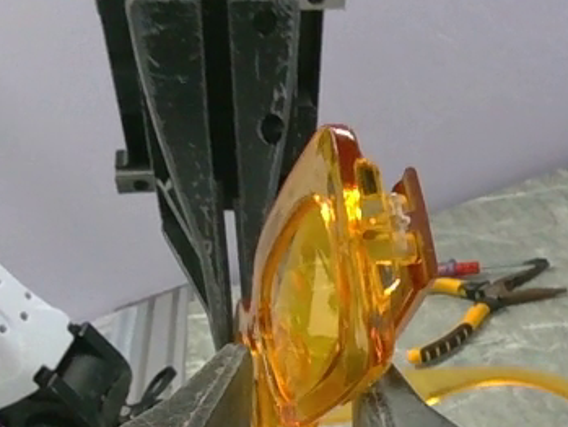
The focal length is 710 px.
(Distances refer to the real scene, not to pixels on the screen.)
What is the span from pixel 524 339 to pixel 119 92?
0.422m

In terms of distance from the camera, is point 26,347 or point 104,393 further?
point 104,393

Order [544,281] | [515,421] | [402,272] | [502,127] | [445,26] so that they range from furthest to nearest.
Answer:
[502,127] → [445,26] → [544,281] → [515,421] → [402,272]

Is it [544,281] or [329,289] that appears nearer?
[329,289]

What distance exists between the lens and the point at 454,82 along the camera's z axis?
73.4 centimetres

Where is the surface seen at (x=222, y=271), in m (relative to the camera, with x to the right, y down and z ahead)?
(-0.020, 0.019, 0.230)

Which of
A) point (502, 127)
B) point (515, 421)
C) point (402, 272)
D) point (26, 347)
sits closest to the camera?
point (402, 272)

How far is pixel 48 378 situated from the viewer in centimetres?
45.9

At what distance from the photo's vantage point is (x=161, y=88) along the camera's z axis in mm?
226

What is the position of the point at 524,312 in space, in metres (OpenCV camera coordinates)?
(0.205, 0.084, 0.585)

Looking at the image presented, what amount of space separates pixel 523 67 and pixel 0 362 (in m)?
0.569

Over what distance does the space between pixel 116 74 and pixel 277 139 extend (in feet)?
0.192

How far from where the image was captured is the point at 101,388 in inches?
19.31

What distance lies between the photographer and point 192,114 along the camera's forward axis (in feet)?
0.750

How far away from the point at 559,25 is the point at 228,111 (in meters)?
0.592

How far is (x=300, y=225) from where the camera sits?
14.8cm

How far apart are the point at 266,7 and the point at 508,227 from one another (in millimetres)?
540

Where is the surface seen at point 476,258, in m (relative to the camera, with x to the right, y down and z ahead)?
(0.187, 0.044, 0.674)

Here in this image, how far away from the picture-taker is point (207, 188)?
231 millimetres

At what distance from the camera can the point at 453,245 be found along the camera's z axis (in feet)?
2.320

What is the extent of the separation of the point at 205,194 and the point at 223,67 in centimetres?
4.1

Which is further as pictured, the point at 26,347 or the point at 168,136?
the point at 26,347

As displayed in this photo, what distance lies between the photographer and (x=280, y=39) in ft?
0.726
